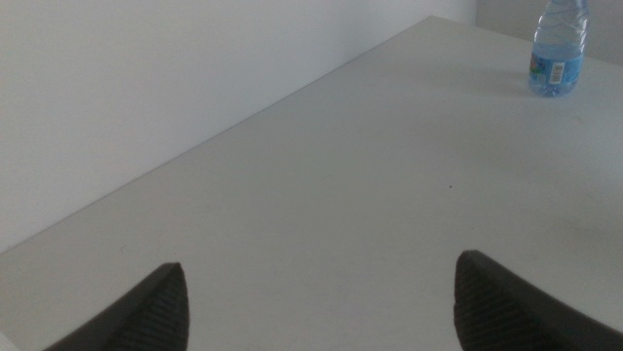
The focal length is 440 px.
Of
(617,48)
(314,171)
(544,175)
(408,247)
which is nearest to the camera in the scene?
(408,247)

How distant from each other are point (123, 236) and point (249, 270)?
19.7 cm

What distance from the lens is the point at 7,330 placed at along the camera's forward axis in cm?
49.1

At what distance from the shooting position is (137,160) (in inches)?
25.54

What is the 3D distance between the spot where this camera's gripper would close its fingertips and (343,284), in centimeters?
35.0

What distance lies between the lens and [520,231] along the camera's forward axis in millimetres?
469

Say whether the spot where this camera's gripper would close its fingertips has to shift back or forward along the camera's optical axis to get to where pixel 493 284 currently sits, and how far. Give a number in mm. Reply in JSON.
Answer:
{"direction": "back", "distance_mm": 23}

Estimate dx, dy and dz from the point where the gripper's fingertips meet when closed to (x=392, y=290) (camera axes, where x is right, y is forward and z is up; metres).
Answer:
(0.078, 0.323, -0.083)

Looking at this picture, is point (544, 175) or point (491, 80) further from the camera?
point (491, 80)

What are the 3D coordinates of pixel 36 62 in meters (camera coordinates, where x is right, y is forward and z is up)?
(-0.318, 0.513, 0.131)

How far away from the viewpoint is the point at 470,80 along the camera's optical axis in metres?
0.717

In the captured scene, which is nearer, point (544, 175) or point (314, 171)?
point (544, 175)

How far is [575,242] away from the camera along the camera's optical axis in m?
0.447

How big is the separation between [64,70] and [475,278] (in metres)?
0.566

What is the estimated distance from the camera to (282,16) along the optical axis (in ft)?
2.239

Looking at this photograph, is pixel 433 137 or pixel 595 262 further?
pixel 433 137

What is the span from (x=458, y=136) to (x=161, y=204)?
42.2 cm

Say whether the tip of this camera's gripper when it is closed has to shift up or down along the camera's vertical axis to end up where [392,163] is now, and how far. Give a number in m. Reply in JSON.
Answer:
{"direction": "up", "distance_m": 0.048}

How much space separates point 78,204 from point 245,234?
0.868 ft

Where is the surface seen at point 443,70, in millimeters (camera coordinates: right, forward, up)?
(226, 758, 180)

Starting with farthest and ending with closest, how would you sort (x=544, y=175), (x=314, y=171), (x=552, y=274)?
1. (x=314, y=171)
2. (x=544, y=175)
3. (x=552, y=274)

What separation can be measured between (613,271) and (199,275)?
42.1 cm

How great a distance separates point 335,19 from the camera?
747mm

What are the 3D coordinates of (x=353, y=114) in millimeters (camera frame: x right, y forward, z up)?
(68, 705, 98)

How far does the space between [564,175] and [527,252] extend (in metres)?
0.130

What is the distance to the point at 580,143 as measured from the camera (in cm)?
55.5

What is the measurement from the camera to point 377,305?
43.2 centimetres
